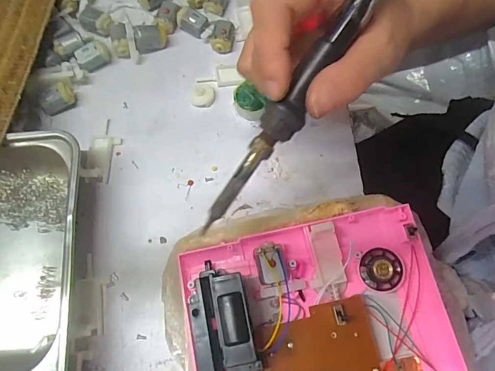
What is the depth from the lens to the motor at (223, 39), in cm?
34.7
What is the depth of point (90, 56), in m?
0.327
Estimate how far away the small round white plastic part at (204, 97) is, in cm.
33.2
